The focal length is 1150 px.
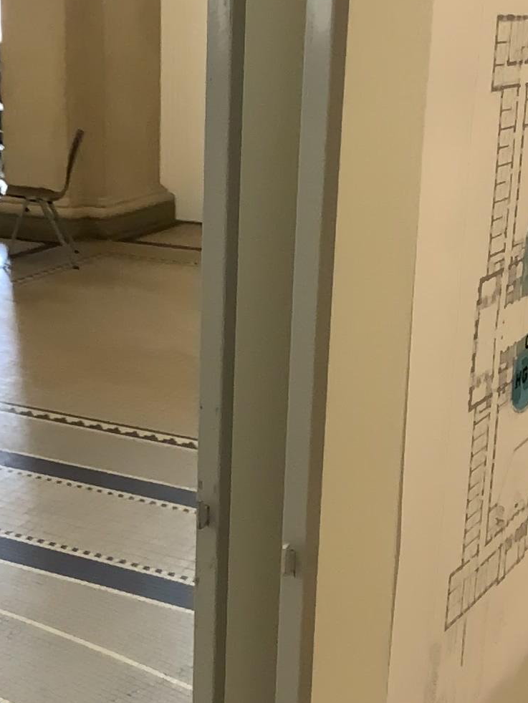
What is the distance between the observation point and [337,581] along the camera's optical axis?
1079 millimetres

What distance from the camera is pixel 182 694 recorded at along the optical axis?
2.63 metres

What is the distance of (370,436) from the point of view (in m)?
1.08

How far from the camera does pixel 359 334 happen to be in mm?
1009

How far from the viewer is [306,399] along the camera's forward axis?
3.12 ft

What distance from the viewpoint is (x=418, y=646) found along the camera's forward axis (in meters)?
1.29

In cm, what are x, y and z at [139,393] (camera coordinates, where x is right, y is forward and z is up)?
(-51, 465, -17)

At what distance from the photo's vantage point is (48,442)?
413 cm

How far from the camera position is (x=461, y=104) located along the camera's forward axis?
3.67 ft

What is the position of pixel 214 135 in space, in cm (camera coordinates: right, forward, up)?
(-4, 98, 18)

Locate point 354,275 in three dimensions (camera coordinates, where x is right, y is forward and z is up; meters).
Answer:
(0.08, 0.98, 0.06)

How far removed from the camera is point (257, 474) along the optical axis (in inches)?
45.3
